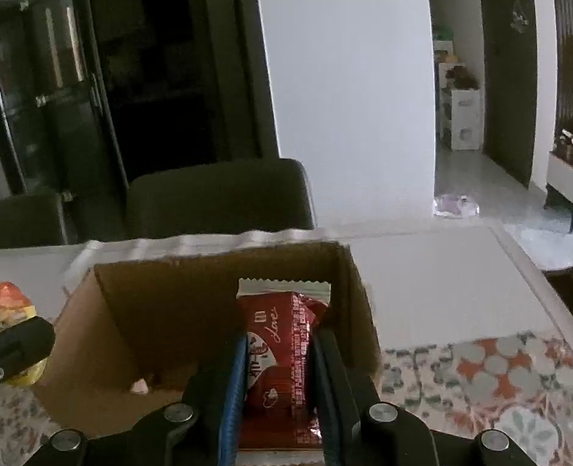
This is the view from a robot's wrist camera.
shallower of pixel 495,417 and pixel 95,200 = pixel 495,417
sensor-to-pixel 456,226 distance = 0.60 meters
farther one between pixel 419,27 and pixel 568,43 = pixel 568,43
